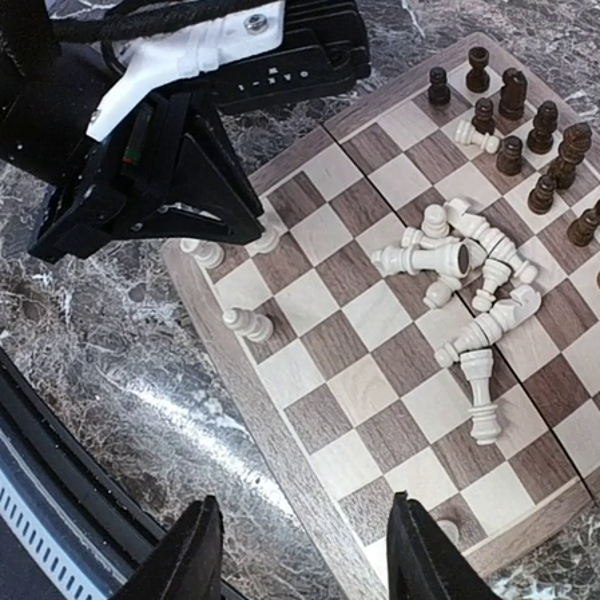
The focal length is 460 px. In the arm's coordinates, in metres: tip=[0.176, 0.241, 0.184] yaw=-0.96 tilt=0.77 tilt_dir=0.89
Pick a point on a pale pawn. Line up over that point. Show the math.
Pale pawn: at (206, 254)
Where the gripper would land: (380, 463)
Error right in the picture ≈ -0.102 m
Error up in the picture ≈ 0.126 m
Picture right, in the arm's axes = (cos(yaw), sin(yaw)) = (cos(-0.96), sin(-0.96)) = (0.574, -0.819)
Picture up, in the arm's axes = (-sin(yaw), cos(yaw)) = (0.819, 0.574)
Move = error right × picture right + error up × picture up = -0.102 × (0.574, -0.819) + 0.126 × (0.819, 0.574) = (0.045, 0.156) m
Target = tip + move = (0.176, 0.241) + (0.045, 0.156) = (0.221, 0.397) m
Distance to move = √(0.045² + 0.156²) = 0.162 m
Already lined up (within 0.02 m)? 0.162 ≥ 0.02, so no
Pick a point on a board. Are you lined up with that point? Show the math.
Board: at (356, 416)
Where the gripper would land: (380, 463)
Error right in the picture ≈ -0.012 m
Error up in the picture ≈ 0.027 m
Picture right, in the arm's axes = (cos(yaw), sin(yaw)) = (cos(-0.96), sin(-0.96)) = (0.574, -0.819)
Picture up, in the arm's axes = (-sin(yaw), cos(yaw)) = (0.819, 0.574)
Move = error right × picture right + error up × picture up = -0.012 × (0.574, -0.819) + 0.027 × (0.819, 0.574) = (0.015, 0.025) m
Target = tip + move = (0.176, 0.241) + (0.015, 0.025) = (0.191, 0.266) m
Distance to move = √(0.015² + 0.025²) = 0.029 m
Lined up (within 0.02 m)? 0.029 ≥ 0.02, so no
